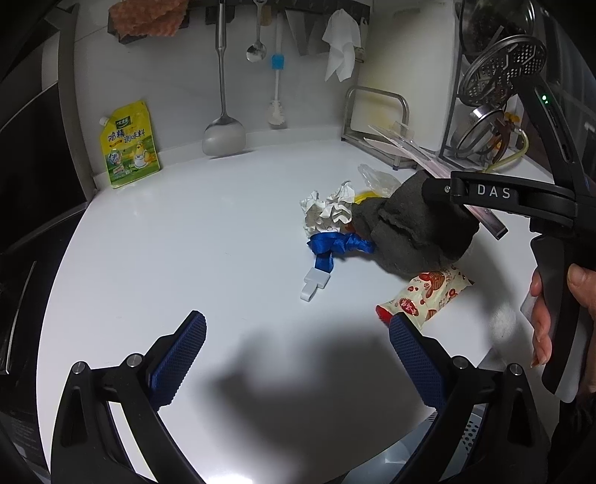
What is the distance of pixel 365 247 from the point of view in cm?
22.1

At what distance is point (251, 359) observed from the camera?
0.161 meters

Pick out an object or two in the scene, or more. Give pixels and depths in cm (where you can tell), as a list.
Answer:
- dark grey cloth (417, 231): 18.6 cm
- white counter (186, 242): 25.6 cm
- white perforated bin (395, 458)
- white clip (318, 279): 21.8 cm
- yellow seasoning pouch (128, 145): 35.6 cm
- red-patterned snack wrapper (428, 293): 17.5 cm

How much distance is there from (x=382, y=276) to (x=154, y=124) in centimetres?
52.8

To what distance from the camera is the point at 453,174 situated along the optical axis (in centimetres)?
11.0

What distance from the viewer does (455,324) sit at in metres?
0.181

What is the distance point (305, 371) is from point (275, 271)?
10.7 centimetres

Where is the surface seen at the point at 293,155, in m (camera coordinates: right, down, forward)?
(-0.011, -0.209, 0.480)

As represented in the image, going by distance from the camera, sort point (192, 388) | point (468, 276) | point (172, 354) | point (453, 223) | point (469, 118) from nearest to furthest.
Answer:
point (172, 354)
point (192, 388)
point (453, 223)
point (468, 276)
point (469, 118)

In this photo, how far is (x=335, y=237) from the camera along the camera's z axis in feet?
0.735

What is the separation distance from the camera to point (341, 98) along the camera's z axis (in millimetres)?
514

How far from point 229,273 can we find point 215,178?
240 millimetres

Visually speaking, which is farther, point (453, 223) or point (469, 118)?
point (469, 118)

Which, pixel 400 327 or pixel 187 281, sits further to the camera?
pixel 187 281

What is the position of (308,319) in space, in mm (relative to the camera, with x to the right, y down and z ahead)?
(9, 61, 190)

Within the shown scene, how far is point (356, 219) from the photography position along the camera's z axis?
0.229 m

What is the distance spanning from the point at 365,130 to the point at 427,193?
41.9cm

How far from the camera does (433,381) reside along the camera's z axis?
0.061m
